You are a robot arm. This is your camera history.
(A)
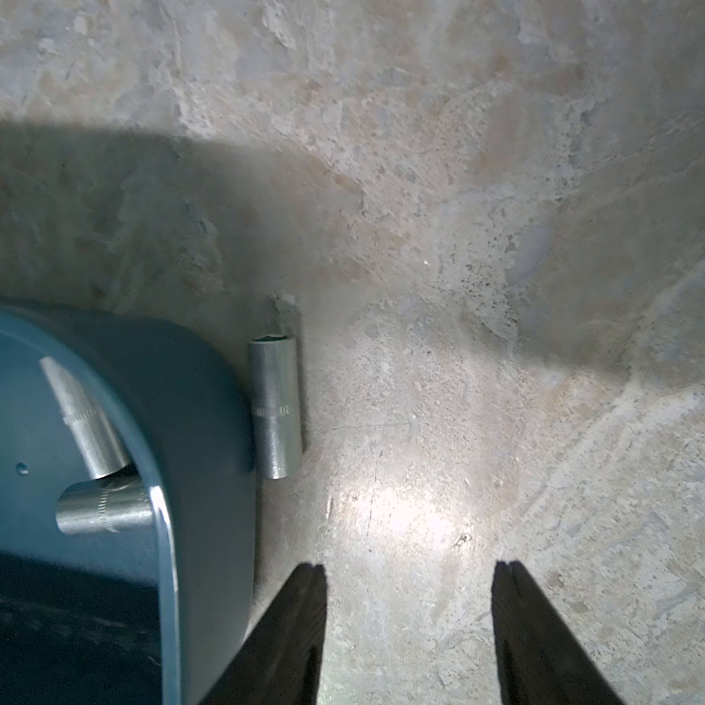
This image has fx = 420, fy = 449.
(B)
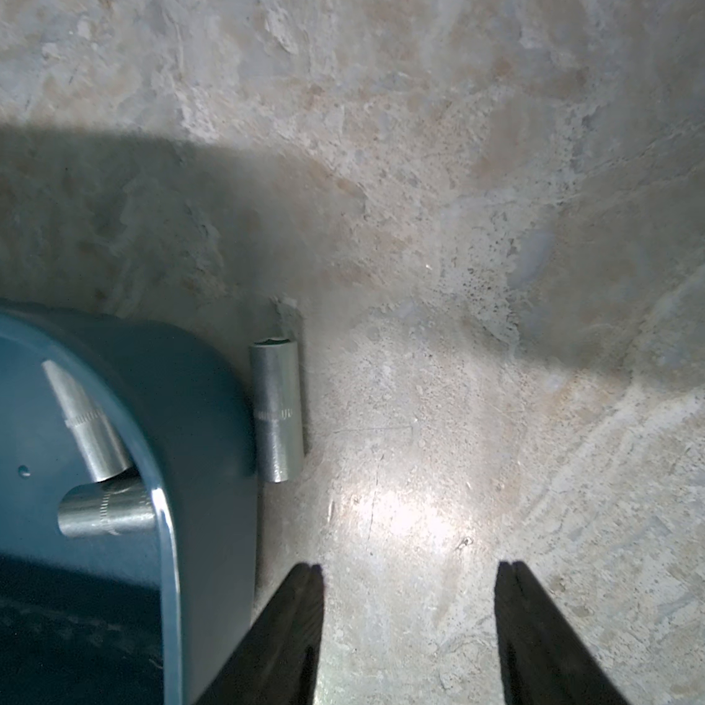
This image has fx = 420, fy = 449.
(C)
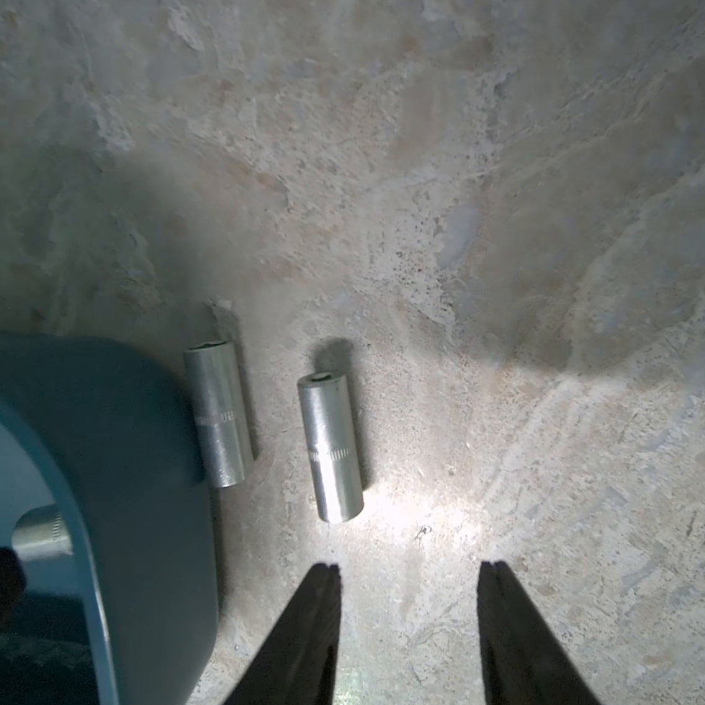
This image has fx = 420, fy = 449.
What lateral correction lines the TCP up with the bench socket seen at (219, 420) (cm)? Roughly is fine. left 6
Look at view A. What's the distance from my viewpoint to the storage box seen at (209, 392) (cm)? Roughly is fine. 13
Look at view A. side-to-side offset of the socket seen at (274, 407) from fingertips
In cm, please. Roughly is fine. left 4
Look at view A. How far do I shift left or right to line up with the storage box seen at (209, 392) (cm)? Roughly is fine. left 6
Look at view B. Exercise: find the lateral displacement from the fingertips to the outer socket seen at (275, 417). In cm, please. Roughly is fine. left 4
